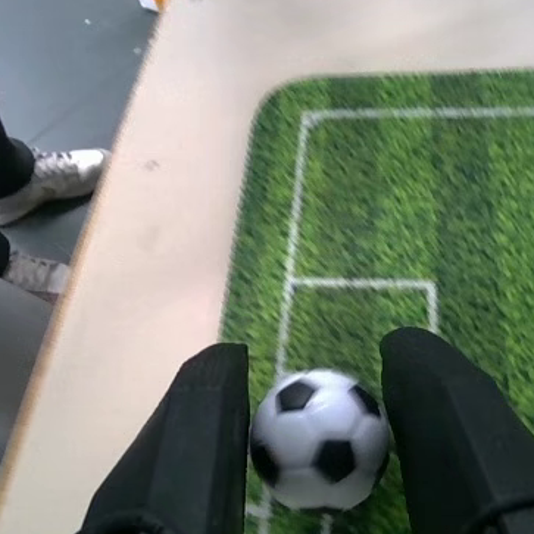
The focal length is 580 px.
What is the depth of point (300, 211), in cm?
13.3
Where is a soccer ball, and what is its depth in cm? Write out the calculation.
Location: (319, 439)
Endpoints: (321, 368), (321, 509)
Size in pixels = 509 - 368 = 141 px
True size ≈ 2.1 cm
Depth = focal length · true size / size in pixels = 580 · 2.1 / 141 = 8.6 cm
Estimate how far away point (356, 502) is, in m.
0.085
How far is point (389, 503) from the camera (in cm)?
10.0
